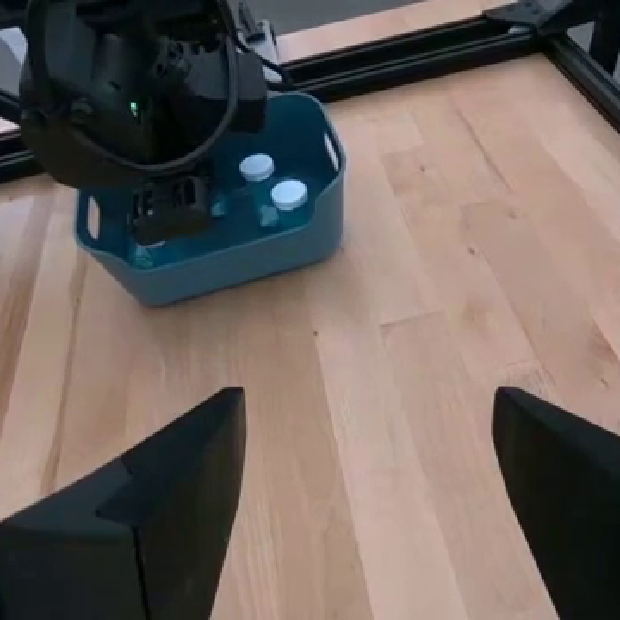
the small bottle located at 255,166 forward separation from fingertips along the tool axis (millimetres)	379
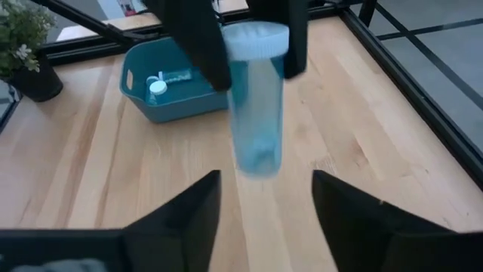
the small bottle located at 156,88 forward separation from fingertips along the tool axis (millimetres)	292
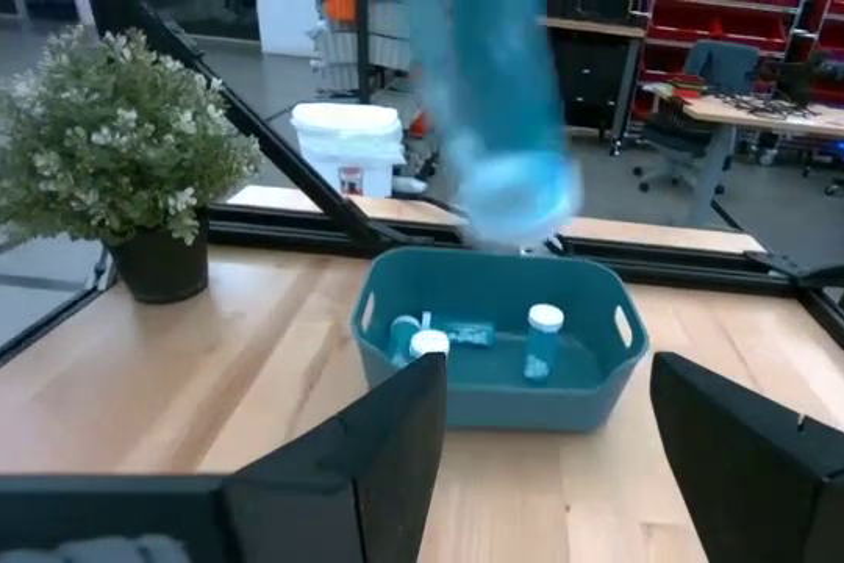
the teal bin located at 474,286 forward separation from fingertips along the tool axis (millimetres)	321
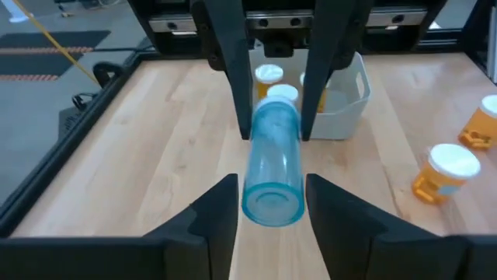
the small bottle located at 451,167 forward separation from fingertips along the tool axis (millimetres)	140
